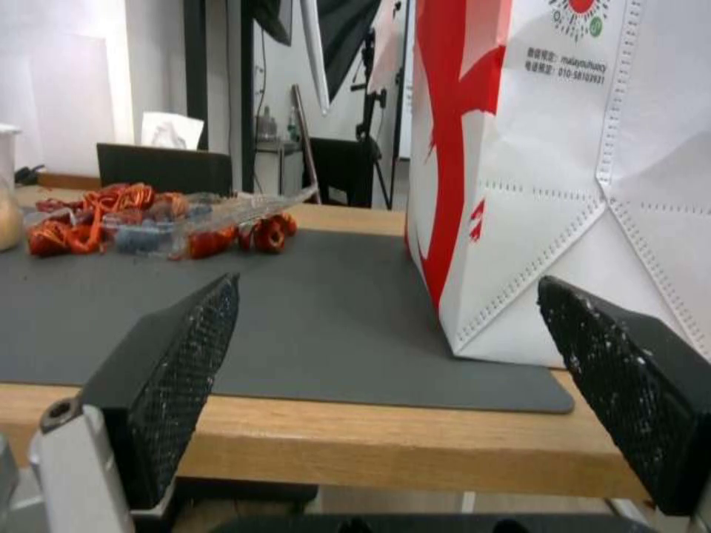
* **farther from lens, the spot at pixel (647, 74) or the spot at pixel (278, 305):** spot at pixel (278, 305)
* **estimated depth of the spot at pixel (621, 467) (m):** 0.201
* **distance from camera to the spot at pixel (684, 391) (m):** 0.074
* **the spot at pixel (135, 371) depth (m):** 0.075
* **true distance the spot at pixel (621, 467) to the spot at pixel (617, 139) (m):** 0.157
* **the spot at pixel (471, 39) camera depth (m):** 0.252
